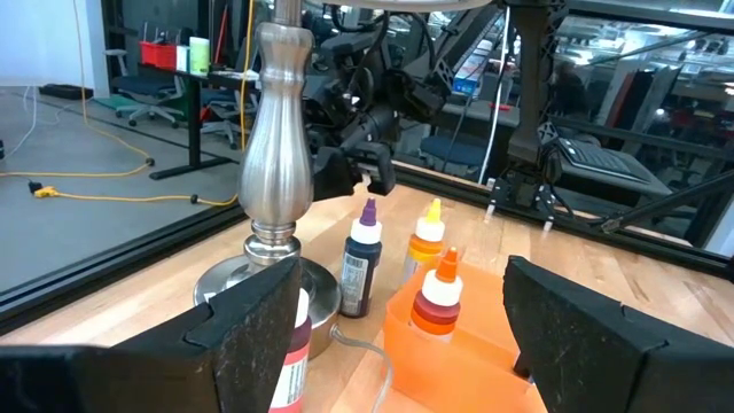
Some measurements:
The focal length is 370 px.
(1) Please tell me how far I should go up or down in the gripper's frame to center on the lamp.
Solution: Up: 2.0 centimeters.
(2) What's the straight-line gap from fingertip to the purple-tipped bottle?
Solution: Roughly 23.3 centimeters.
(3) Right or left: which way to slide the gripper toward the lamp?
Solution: Left.
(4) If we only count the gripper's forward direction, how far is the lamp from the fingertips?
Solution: Roughly 18.0 centimeters.
